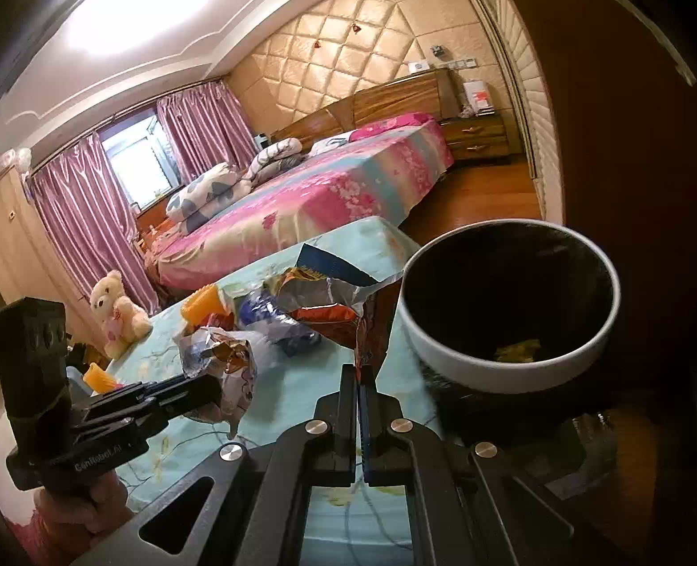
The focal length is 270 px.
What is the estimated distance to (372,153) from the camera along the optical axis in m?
1.200

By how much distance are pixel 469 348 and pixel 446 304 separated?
2.33 inches

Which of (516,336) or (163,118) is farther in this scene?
(163,118)

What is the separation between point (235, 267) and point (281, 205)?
343 millimetres

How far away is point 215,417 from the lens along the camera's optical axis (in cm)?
15.6

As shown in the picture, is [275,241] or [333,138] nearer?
[275,241]

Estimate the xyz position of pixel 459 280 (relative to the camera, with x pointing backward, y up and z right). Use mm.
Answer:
(-285, 4, 120)

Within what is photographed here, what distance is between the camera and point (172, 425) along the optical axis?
0.254 metres

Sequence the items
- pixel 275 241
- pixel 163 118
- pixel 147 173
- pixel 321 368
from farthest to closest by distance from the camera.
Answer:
1. pixel 147 173
2. pixel 163 118
3. pixel 275 241
4. pixel 321 368

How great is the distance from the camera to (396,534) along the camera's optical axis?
10.6 centimetres

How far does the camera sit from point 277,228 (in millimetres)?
837

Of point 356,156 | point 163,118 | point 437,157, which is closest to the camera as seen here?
point 356,156

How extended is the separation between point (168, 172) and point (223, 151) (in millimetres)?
922

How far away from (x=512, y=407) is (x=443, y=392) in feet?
0.158

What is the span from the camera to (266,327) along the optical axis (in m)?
0.261

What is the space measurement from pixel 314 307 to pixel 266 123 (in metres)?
3.663

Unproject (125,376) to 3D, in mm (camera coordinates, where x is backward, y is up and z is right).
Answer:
(-431, -190, -489)

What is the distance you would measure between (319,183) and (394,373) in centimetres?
88.5

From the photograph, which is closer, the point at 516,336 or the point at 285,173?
the point at 516,336

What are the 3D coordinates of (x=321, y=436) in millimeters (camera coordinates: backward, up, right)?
(-72, -45, -8)

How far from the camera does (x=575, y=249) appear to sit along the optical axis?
7.72 inches

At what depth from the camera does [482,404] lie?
0.477ft

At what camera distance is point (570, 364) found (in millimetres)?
110
